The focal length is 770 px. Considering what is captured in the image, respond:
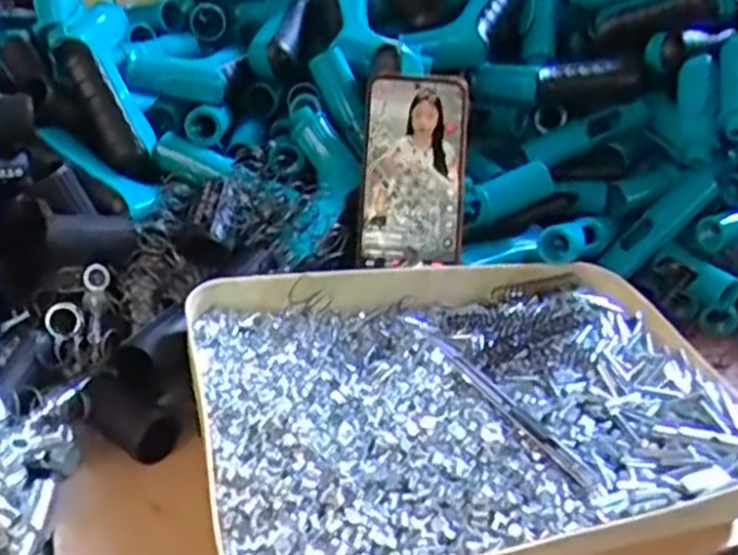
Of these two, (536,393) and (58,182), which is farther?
(58,182)

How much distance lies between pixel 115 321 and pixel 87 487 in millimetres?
121

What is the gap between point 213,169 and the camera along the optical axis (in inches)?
23.34

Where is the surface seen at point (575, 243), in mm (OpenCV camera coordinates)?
(161, -26, 598)

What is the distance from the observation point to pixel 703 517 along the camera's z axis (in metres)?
0.419

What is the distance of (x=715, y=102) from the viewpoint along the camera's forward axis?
712mm

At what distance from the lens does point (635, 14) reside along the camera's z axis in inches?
32.63

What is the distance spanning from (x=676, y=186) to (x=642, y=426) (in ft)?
0.901

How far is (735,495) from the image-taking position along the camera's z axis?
1.371 ft

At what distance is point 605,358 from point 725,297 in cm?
15.7

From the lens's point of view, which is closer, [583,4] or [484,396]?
[484,396]

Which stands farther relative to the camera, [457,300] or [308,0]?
[308,0]

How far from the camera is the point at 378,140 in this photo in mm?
606

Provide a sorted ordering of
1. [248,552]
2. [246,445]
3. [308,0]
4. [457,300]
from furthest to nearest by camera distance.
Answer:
[308,0] > [457,300] > [246,445] > [248,552]

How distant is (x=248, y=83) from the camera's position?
2.307ft

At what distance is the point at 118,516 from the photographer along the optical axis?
430 millimetres

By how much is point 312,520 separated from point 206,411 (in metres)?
0.093

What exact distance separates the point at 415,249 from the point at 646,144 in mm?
254

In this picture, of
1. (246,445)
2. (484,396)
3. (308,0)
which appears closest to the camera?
(246,445)

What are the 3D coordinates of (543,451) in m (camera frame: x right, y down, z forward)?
(0.096, 0.096, 0.422)

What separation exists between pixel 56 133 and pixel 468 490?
41.2 cm

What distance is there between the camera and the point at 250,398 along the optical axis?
0.441 meters

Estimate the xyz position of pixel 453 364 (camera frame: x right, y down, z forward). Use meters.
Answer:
(0.053, 0.055, 0.484)
